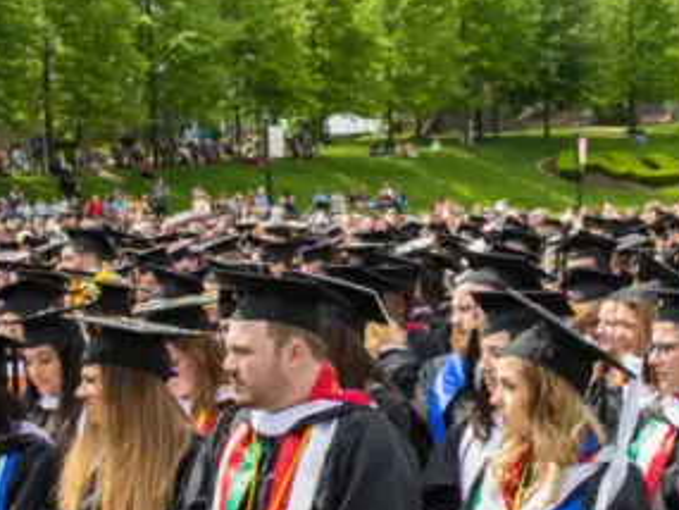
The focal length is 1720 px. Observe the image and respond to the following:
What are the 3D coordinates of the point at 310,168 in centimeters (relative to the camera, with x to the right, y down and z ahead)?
(-77, -235, 4649)

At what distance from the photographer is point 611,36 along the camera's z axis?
62.3 meters

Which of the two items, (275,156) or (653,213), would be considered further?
(275,156)

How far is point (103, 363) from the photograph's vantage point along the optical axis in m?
4.41

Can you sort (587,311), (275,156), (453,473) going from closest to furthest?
(453,473), (587,311), (275,156)

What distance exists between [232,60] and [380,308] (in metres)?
42.3

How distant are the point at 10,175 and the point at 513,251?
3033cm

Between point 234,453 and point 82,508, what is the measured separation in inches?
24.8

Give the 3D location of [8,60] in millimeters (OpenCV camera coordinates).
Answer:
(-7502, -4399, 39012)

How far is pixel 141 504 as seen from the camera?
4.32 m

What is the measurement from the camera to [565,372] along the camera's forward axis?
171 inches

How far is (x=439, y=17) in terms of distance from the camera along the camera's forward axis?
54584mm

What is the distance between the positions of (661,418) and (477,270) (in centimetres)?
349

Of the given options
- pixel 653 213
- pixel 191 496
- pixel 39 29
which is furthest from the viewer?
pixel 39 29

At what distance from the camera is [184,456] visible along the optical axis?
4.38 metres

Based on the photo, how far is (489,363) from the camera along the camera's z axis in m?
5.50

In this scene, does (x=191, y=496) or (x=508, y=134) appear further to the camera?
(x=508, y=134)

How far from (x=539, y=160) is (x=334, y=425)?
50798mm

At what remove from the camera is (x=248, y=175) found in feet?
142

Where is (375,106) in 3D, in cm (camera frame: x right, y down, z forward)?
(106, -442, 5112)

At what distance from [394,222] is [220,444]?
15977 millimetres

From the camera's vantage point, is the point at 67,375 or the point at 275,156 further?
the point at 275,156

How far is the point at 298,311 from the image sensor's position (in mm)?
4328
